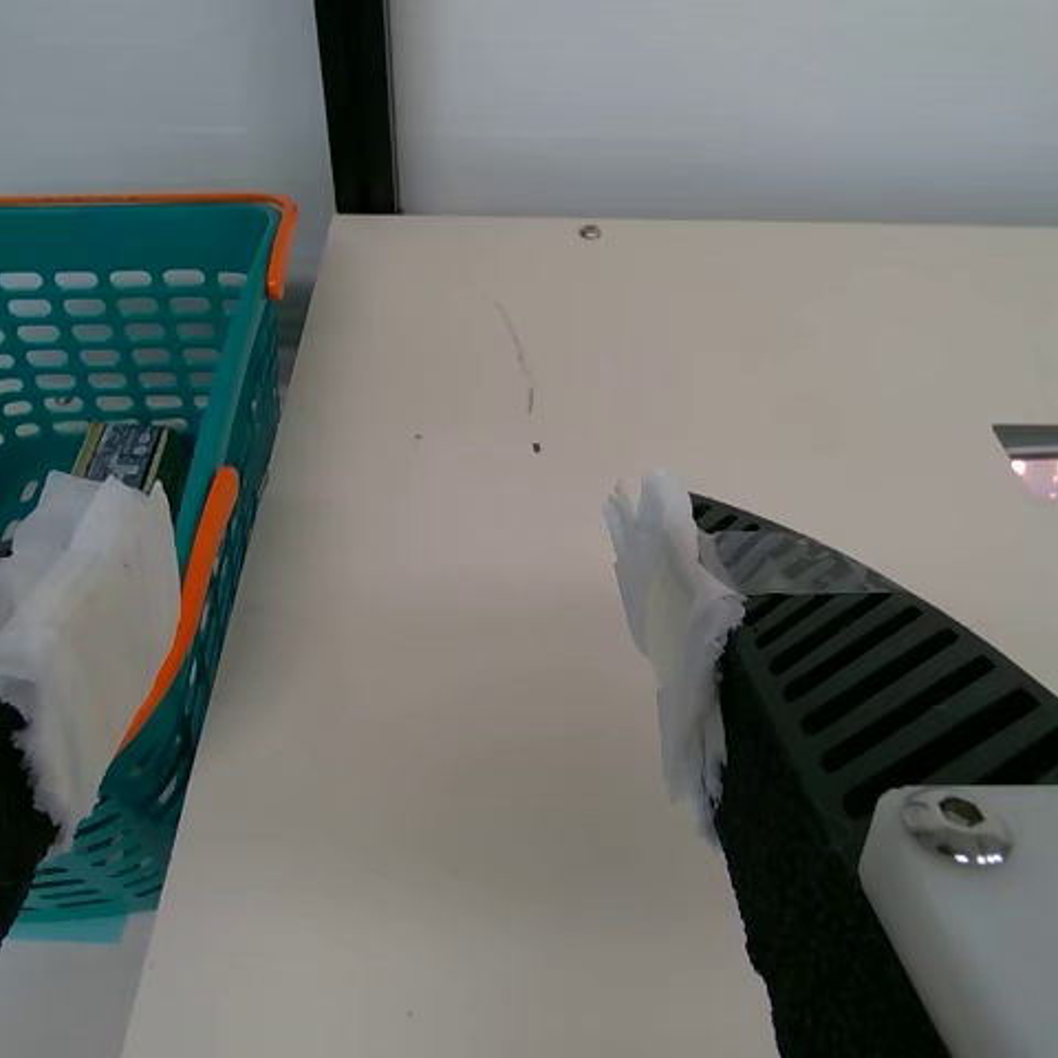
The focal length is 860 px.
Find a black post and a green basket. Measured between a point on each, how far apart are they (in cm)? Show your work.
Black post: pixel (353, 113), depth ≈ 54.0 cm
Green basket: pixel (243, 331), depth ≈ 38.5 cm
Difference in the image plane ≈ 17.4 cm
Depth difference = 54.0 − 38.5 = 15.5 cm
Distance = √(difference in the image plane² + depth difference²) = √(17.4² + 15.5²) = 23.3 cm
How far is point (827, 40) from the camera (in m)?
0.530
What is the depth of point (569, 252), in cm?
54.7
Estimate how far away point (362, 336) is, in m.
0.493
